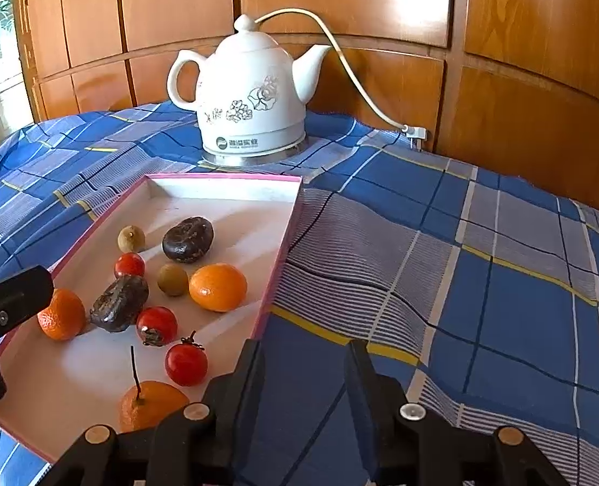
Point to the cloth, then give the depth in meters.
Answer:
(500,294), 0.246 meters

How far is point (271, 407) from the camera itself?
0.575 feet

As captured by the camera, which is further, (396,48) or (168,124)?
(168,124)

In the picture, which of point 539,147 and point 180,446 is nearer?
point 180,446

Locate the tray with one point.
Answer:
(271,271)

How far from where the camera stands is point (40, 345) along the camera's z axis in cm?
19.7

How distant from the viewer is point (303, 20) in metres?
0.466

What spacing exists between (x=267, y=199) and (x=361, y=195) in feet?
0.327

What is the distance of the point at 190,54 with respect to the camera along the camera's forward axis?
0.396 metres

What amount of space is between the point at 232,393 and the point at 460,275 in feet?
0.793

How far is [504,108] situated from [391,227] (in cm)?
29.6

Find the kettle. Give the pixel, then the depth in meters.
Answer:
(250, 99), 0.372 meters

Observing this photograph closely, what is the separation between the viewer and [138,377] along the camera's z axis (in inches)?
7.29

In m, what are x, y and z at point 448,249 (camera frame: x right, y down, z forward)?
(0.141, 0.005, 0.291)

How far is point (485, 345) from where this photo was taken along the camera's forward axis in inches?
8.16

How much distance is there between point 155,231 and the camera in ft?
1.023

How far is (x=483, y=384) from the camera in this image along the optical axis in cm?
18.3

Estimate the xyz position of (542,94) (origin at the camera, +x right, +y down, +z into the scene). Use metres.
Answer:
(0.348, -0.220, 0.349)

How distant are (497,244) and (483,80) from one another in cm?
26.6

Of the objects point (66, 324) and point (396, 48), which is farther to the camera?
point (396, 48)
